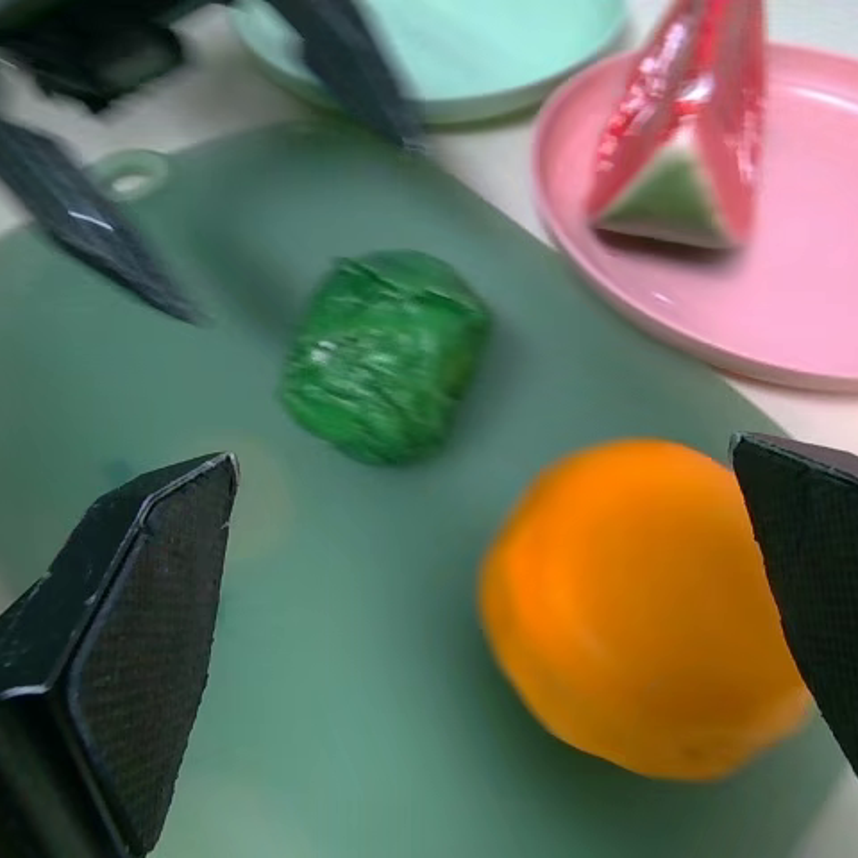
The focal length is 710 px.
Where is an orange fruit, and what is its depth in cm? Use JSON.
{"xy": [630, 617], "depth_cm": 13.5}
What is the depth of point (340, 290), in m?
0.192
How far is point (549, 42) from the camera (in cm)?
34.5
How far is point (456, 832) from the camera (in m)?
0.160
